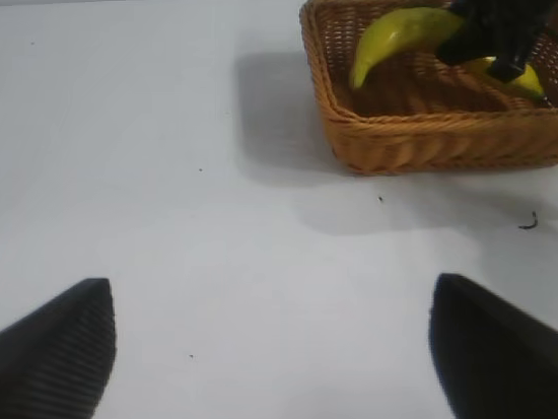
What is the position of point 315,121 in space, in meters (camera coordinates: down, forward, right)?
(-0.081, 0.481, 0.033)

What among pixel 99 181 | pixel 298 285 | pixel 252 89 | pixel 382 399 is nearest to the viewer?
pixel 382 399

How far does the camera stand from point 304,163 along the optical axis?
1.463ft

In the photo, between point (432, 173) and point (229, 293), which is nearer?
point (229, 293)

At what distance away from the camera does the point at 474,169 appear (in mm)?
446

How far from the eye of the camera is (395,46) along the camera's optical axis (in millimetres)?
426

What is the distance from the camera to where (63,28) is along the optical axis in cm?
55.7

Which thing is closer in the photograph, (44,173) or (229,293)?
(229,293)

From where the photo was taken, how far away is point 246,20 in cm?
58.0

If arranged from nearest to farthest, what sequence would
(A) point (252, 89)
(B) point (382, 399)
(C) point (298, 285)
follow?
(B) point (382, 399)
(C) point (298, 285)
(A) point (252, 89)

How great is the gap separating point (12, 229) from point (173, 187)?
122 millimetres

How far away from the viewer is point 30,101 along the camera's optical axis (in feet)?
1.578

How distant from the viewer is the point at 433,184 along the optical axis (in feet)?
1.430

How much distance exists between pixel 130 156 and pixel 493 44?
297 mm

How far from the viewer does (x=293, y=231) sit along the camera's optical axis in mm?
402

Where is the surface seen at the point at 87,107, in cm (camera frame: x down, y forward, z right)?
(-9.4, 47.9, -17.4)

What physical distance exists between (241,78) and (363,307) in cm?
26.6

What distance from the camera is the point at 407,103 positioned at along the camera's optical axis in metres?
0.481

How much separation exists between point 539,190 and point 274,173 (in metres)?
0.221

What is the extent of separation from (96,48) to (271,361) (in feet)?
1.232

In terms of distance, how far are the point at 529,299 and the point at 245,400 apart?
0.211 metres

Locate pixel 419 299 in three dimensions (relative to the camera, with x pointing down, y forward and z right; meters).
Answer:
(0.064, 0.373, 0.099)

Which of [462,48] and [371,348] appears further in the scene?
[462,48]
